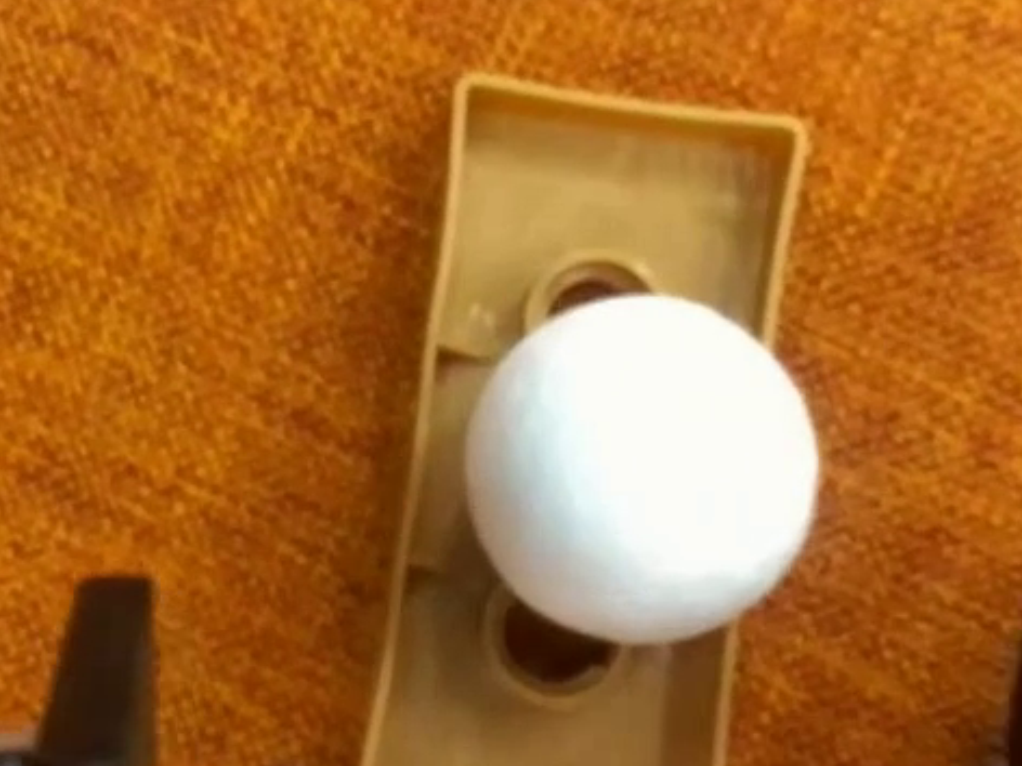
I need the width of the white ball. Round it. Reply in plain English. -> The white ball: about 4 cm.
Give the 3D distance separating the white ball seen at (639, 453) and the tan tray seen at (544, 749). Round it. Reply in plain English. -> Around 5 cm.
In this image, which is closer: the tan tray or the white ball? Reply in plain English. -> The white ball, by the look of it.
